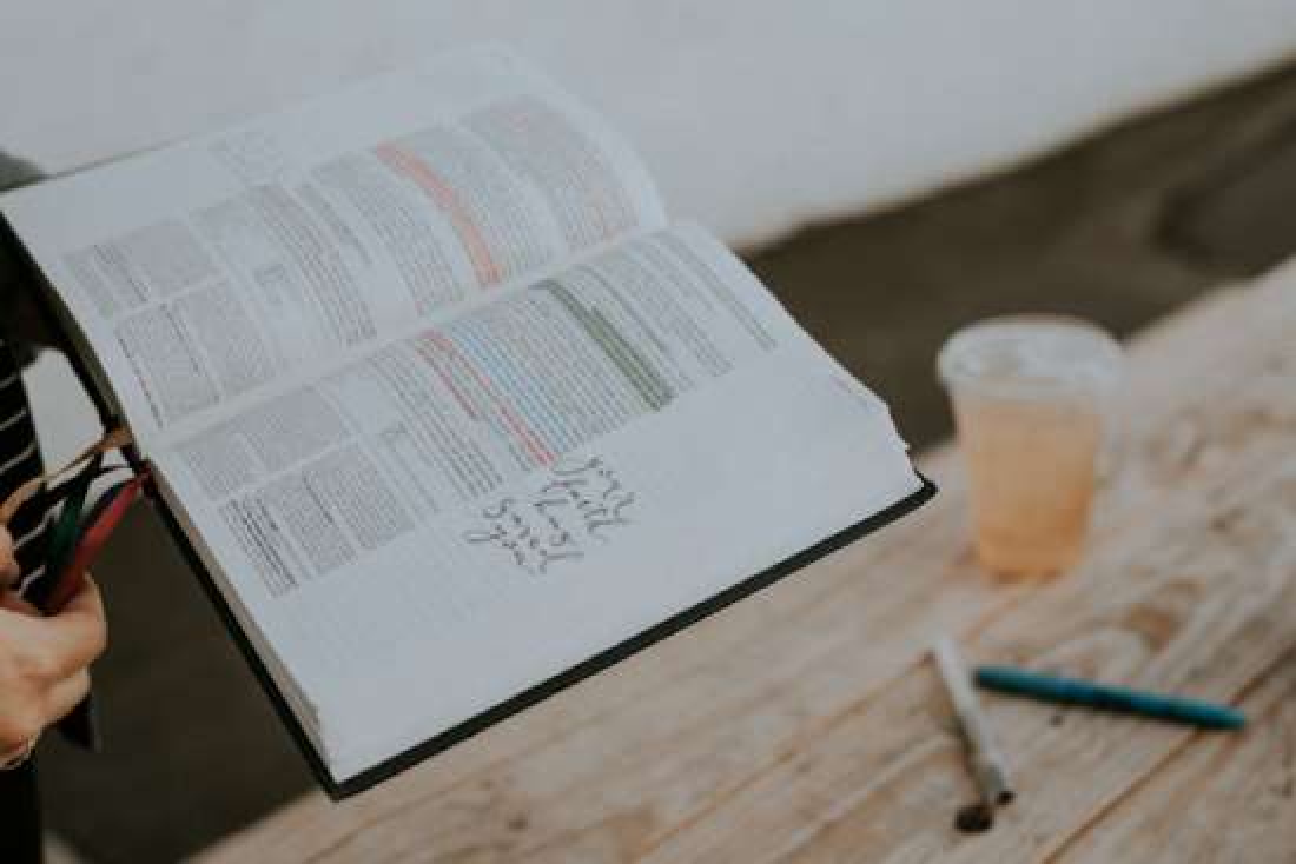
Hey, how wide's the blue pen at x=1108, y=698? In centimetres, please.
0.9
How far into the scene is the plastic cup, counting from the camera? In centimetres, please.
105.1
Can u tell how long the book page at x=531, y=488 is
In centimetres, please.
22.9
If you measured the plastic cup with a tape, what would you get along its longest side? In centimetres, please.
11.9
